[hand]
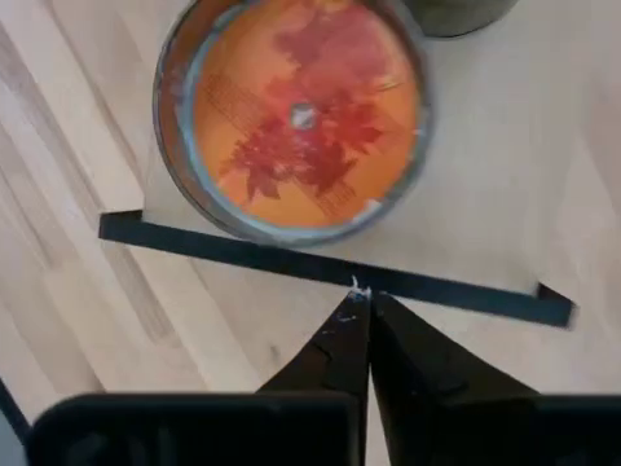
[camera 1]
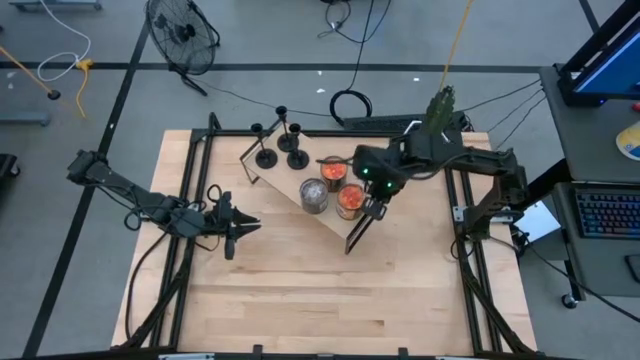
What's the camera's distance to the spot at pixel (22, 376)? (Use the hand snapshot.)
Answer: 0.425 m
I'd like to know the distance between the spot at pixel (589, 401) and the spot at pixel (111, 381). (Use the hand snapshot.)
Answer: 0.457 m
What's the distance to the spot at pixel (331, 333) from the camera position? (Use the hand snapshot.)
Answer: 0.078 m
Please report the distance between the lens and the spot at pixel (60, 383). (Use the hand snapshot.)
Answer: 0.420 m
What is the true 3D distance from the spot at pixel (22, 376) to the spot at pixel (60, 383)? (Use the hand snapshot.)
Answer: 0.041 m
